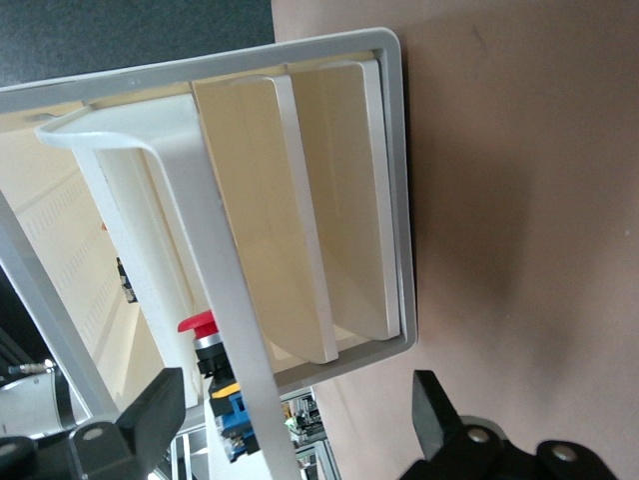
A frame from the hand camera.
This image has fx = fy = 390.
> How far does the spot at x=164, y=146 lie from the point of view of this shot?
Around 124 millimeters.
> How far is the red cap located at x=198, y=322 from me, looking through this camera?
Somewhere near 237 millimeters.
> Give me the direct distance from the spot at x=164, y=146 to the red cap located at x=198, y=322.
Straight line: 140 millimeters.
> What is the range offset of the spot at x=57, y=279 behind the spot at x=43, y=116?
Looks like 37 millimeters.
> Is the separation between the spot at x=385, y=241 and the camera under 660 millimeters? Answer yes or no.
Yes
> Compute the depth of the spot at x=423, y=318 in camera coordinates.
Looks like 354 millimeters.
